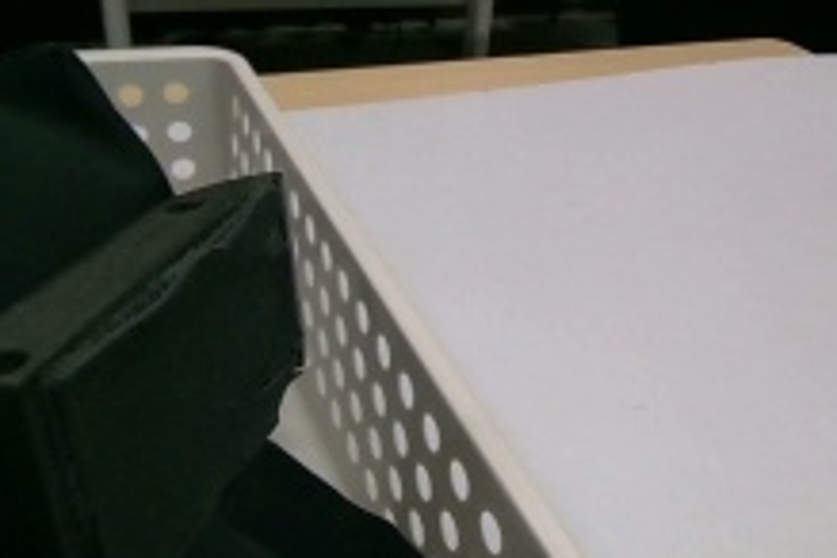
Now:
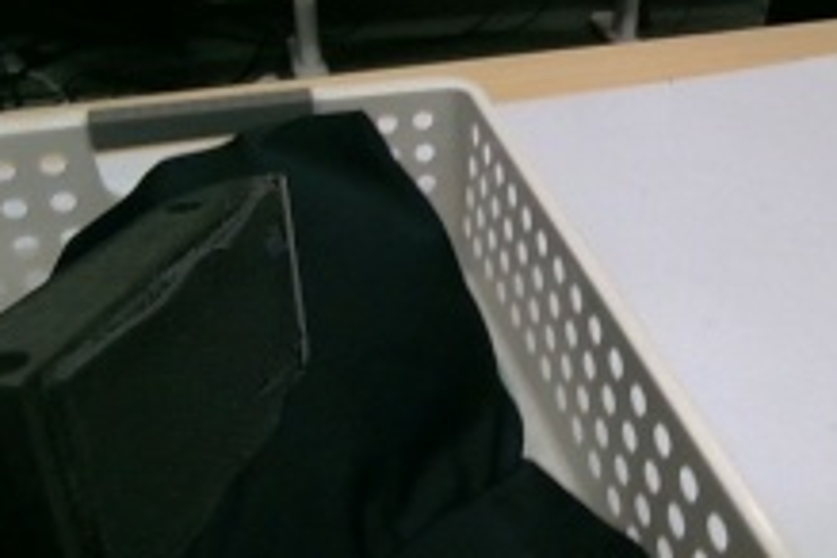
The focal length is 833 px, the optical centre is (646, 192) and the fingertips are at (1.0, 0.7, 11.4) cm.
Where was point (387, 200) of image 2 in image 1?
[100, 151]
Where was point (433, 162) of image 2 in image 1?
[191, 142]
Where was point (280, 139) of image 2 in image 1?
out of view
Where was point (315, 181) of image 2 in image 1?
[9, 126]
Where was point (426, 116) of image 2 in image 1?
[179, 88]
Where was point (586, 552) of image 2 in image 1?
[327, 542]
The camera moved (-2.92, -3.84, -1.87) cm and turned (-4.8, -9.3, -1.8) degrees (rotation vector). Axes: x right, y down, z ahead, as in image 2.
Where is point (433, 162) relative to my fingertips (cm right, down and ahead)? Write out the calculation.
In image 1: (191, 142)
Lens distortion: small
Without the rotation = (191, 142) rotated by (4.8, 9.3, 1.8) degrees = (353, 66)
Parallax in y = 66 − 162 = -96 px
Pixels from centre = 66 − 192 = -126 px
Depth = (focal length × move down − pixels from centre × move ahead) / parallax = (833 × (-3.84) − (-126) × (-1.87)) / (-96) = (-3198.72 − 235.62) / (-96) = -3434.34 / (-96) = 35.8 cm
Right of the camera = (x − centre x) × depth / focal length = (433 − 646) × 35.8 / 833 = -9.2 cm
Down from the camera = (y − centre y) × depth / focal length = (162 − 192) × 35.8 / 833 = -1.3 cm
Offset = (right, down, depth) − fingertips = (-9.2, -1.3, 35.8) − (1.0, 0.7, 11.4) = (-10.2, -2.0, 24.4) cm
Would the fingertips close on that exact spot? no
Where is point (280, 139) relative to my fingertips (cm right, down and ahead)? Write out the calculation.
In image 1: out of view, so can't triangulate
Depth by eye ≈ 26.4 cm
Right of the camera = (x − centre x) × depth / focal length = (280 − 646) × 26.4 / 833 = -11.6 cm
Down from the camera = (y − centre y) × depth / focal length = (139 − 192) × 26.4 / 833 = -1.7 cm
Offset = (right, down, depth) − fingertips = (-11.6, -1.7, 26.4) − (1.0, 0.7, 11.4) = (-12.6, -2.4, 15.0) cm
Would the fingertips close on that exact spot? no
